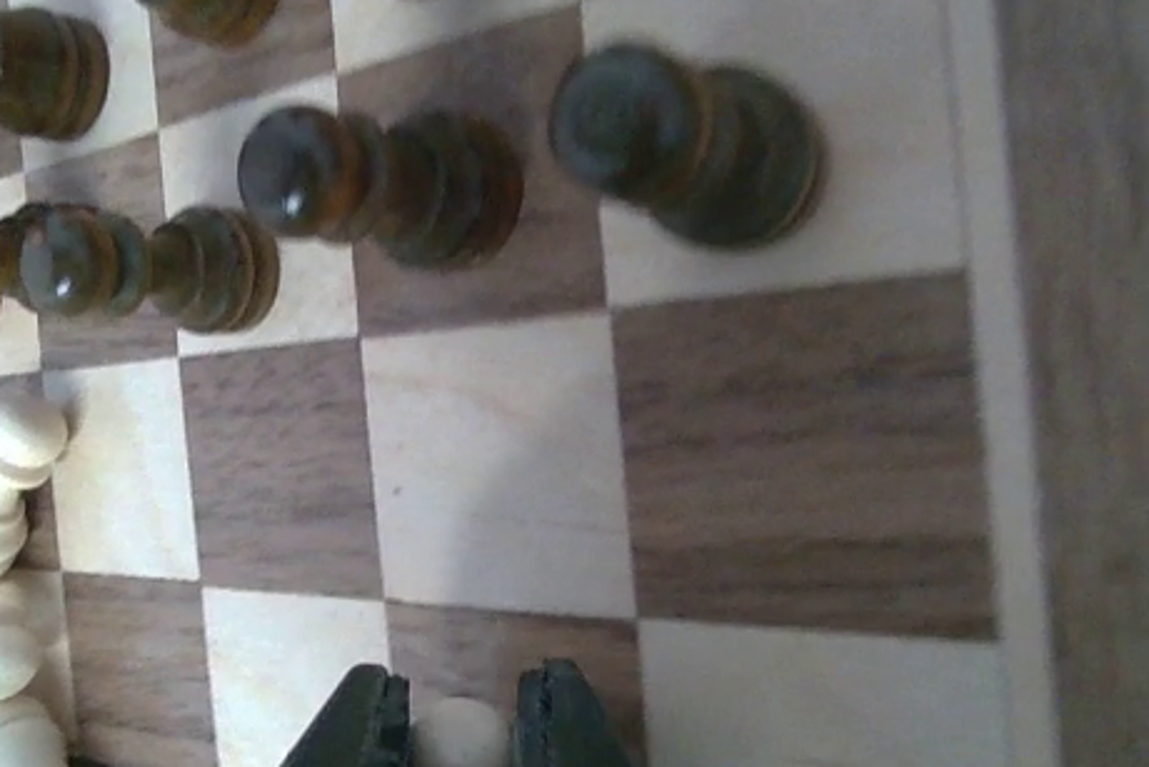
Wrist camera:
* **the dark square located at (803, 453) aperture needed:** 3 centimetres
